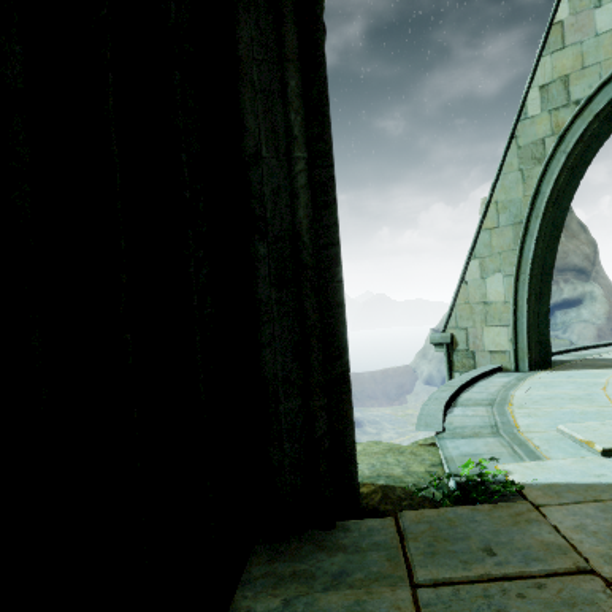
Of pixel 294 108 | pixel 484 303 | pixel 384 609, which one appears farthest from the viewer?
pixel 484 303

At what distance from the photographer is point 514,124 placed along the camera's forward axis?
7851mm

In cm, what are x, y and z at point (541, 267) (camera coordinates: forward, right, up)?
(774, 377, 62)

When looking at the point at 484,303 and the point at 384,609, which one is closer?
the point at 384,609

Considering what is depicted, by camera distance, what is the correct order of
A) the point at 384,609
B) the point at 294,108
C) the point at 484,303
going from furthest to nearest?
the point at 484,303, the point at 294,108, the point at 384,609

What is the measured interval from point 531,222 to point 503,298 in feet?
4.33

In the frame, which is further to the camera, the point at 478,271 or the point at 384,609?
the point at 478,271

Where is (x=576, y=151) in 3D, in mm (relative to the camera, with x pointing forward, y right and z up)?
(7203, 4054, 2307)

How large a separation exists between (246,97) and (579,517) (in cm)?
293

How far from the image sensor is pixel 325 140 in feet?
10.2

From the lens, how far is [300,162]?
2.90m

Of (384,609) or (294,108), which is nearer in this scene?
(384,609)

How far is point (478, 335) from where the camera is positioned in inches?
338

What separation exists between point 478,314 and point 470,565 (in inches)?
267

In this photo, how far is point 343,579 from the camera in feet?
7.71

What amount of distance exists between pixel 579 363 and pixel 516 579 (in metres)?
7.19

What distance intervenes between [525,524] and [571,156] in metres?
6.43

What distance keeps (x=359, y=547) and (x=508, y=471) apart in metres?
1.40

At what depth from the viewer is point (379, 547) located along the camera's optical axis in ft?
8.57

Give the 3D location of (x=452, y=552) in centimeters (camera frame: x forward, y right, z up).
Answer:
(239, 72, -119)

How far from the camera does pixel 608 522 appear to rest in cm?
254

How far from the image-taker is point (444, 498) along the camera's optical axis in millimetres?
3073

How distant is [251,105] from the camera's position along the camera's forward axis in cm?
285
